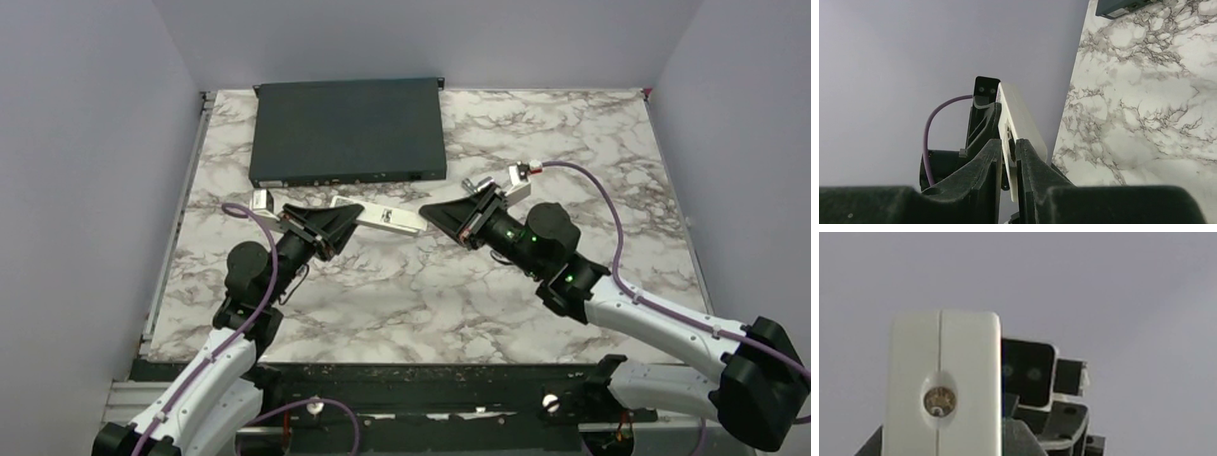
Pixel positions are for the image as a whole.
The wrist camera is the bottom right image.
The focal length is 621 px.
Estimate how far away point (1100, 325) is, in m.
0.867
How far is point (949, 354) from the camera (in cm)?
10.4
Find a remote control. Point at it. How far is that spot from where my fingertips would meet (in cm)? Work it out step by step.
Where the fingertips would meet: pixel (957, 434), depth ≈ 14.9 cm
Remote control: pixel (944, 422), depth ≈ 10.0 cm
Forward = object depth - fingertip depth = 10.0 - 14.9 = -4.9 cm
Right of the fingertips ≈ 0.0 cm
Down from the fingertips ≈ -0.8 cm
Straight-line distance = √(forward² + right² + down²) = √((-4.9)² + 0.0² + (-0.8)²) = 5.0 cm
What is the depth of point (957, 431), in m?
0.100
